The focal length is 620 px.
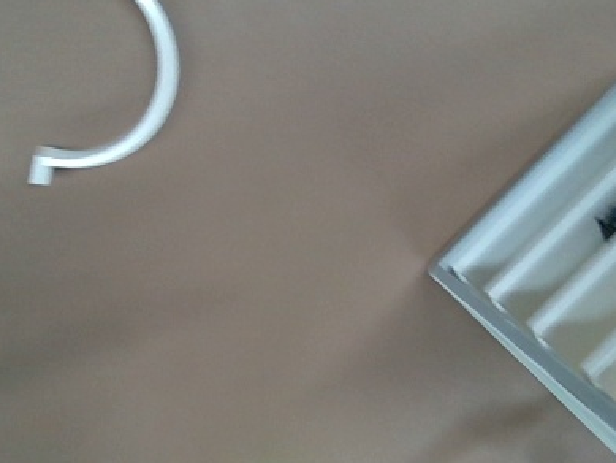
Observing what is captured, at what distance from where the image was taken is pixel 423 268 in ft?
1.995

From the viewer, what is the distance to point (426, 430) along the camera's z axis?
678 mm

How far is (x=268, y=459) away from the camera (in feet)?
2.100

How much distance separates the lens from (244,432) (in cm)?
62.2

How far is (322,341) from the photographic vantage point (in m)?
0.608

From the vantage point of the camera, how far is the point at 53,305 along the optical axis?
531mm

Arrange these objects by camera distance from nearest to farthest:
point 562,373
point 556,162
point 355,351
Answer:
point 562,373 → point 556,162 → point 355,351

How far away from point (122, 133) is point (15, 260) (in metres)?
0.143

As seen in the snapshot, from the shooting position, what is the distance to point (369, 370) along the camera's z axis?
633mm

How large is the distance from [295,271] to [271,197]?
0.077m

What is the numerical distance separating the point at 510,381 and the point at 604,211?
24.1cm

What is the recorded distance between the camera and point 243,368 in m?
0.597

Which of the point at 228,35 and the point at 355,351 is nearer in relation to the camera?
the point at 228,35

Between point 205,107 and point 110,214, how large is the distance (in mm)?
122

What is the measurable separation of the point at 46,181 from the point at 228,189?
0.487 ft

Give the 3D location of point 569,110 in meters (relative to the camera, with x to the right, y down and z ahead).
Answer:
(0.246, -0.114, 0.587)

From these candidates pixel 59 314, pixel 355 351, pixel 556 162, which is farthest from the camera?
pixel 355 351

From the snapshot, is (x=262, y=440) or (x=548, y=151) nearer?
(x=548, y=151)

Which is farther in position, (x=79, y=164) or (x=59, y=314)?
(x=59, y=314)

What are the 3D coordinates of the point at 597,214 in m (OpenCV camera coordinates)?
(0.248, -0.014, 0.529)

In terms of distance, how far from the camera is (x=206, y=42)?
49.3 centimetres

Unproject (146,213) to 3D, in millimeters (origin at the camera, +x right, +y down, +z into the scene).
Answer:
(-139, -15, 526)

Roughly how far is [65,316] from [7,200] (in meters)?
0.114
